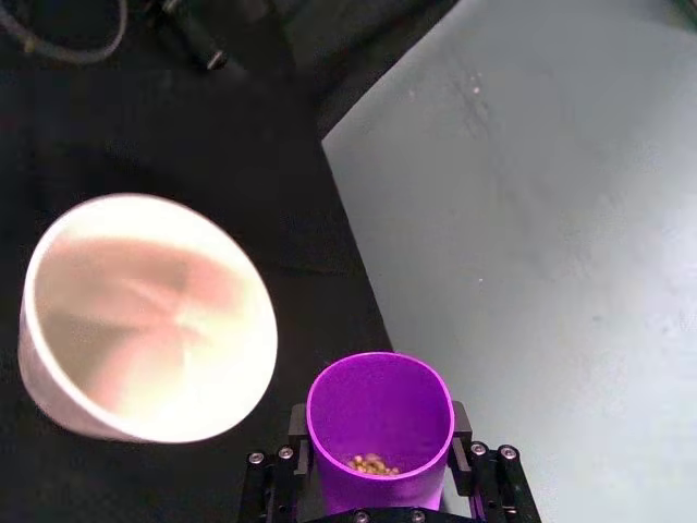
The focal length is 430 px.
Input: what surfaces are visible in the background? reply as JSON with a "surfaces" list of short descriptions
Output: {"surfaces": ["black surface on the left", "smooth grey surface on the right"]}
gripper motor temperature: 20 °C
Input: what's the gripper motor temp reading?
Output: The gripper motor temperature reads 20 °C.
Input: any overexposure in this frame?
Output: Yes, the inside of the white container on the left is partly blown out.
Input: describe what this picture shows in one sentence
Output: A black gripper holds a purple cup with some small tan pieces inside, next to a larger whitish container on a black surface, with a grey surface to the right.
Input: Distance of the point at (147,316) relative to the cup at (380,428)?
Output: 7.1 inches or so.
